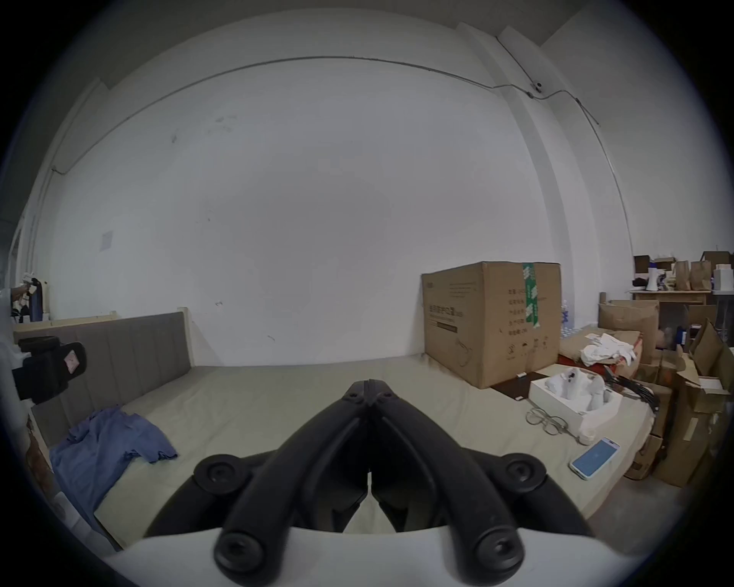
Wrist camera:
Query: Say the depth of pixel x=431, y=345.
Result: 119.9 cm
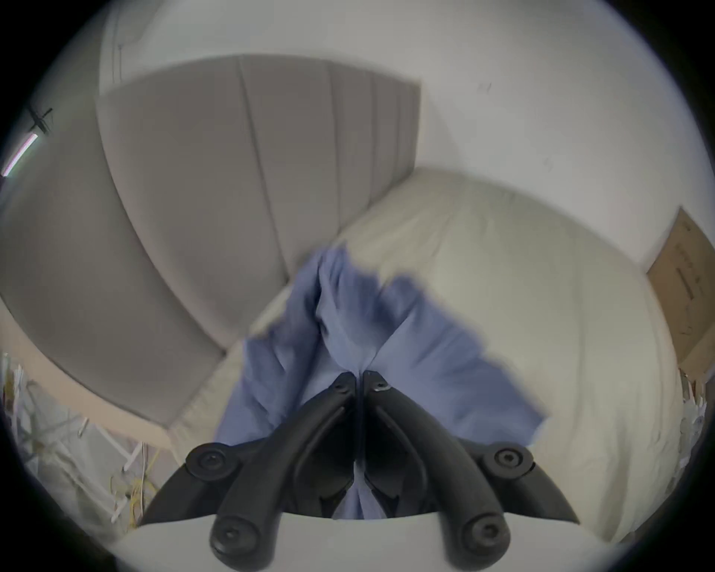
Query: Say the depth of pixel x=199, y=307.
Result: 22.3 cm
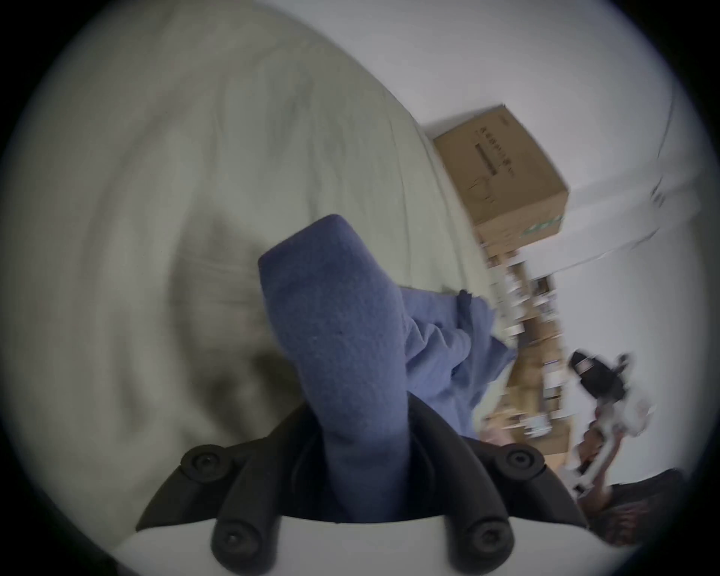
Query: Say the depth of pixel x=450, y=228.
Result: 40.1 cm
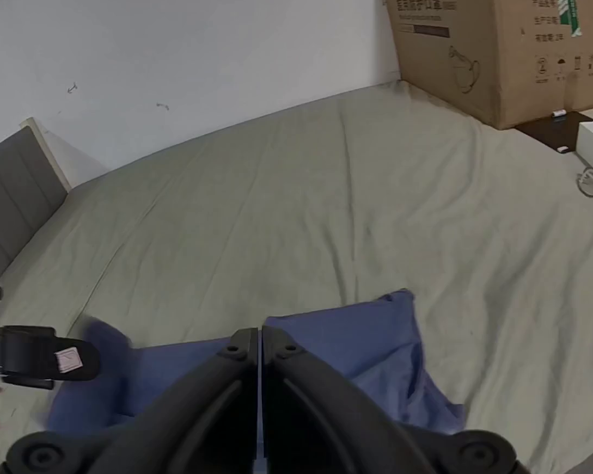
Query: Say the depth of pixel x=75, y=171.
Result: 110.8 cm
